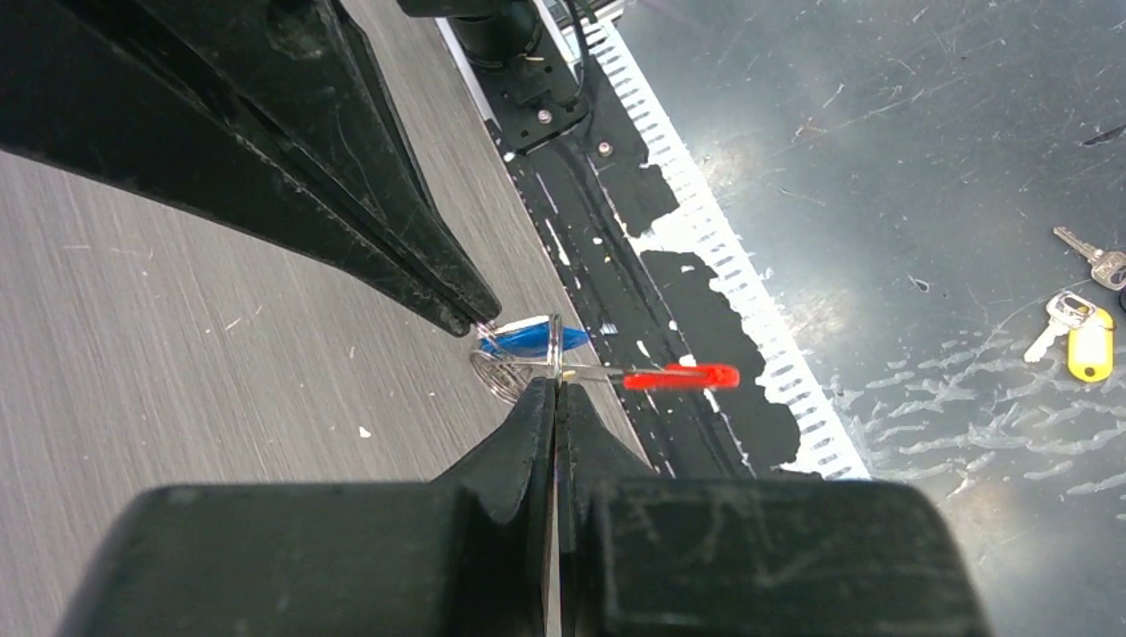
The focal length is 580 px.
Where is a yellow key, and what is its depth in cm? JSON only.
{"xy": [1089, 339], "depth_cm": 36.3}
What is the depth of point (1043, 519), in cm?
35.8
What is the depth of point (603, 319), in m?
0.43
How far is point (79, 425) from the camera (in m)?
0.49
